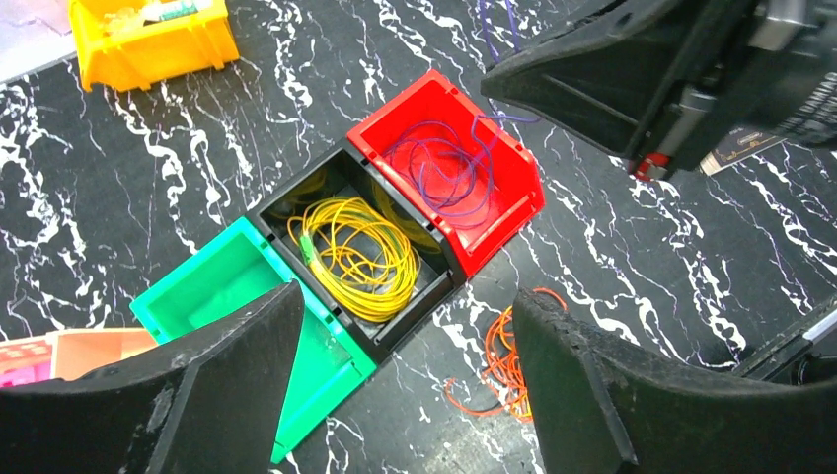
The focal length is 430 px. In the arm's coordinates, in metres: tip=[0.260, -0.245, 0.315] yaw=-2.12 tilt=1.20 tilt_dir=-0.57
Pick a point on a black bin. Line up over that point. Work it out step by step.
Black bin: at (434, 290)
Where the gripper would land: (389, 348)
Error right in the picture ≈ 0.042 m
Error up in the picture ≈ 0.055 m
Picture right, in the arm's axes = (cos(yaw), sin(yaw)) = (cos(-2.12), sin(-2.12)) = (-0.522, -0.853)
Picture up, in the arm's axes = (-sin(yaw), cos(yaw)) = (0.853, -0.522)
Move = error right × picture right + error up × picture up = 0.042 × (-0.522, -0.853) + 0.055 × (0.853, -0.522) = (0.025, -0.065) m
New position = tip + move = (0.260, -0.245) + (0.025, -0.065) = (0.285, -0.310) m
Distance to move = √(0.025² + (-0.065)²) = 0.070 m
Lined up before the move (within 0.02 m)? 0.070 ≥ 0.02, so no
